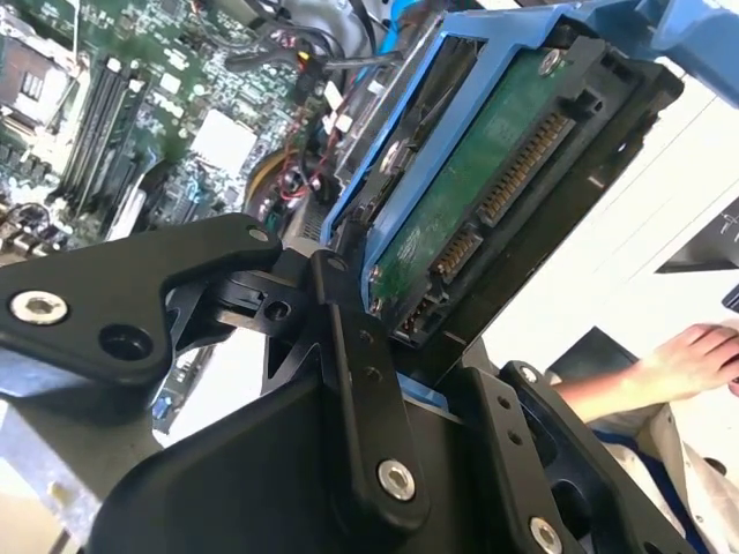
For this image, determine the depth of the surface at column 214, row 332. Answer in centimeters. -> It's 10.4 cm away.
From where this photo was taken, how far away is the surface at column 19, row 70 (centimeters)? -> 38.8 cm, roughly.
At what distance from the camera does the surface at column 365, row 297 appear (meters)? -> Estimated at 0.124 m.
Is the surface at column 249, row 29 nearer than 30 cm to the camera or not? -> No.
